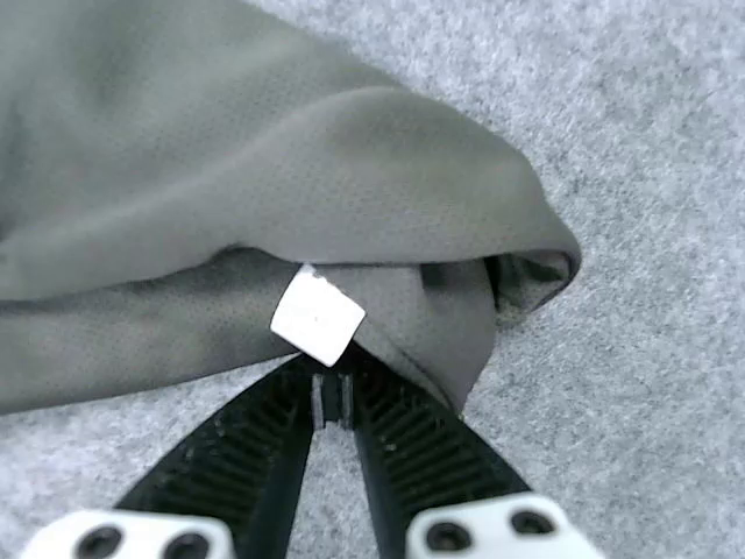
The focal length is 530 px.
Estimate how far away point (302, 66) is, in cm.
12.7
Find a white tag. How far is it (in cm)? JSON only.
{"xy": [317, 316], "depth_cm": 13.7}
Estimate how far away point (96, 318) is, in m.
0.141
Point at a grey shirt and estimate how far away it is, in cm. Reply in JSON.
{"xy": [234, 175], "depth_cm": 12.1}
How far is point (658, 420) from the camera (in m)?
0.150
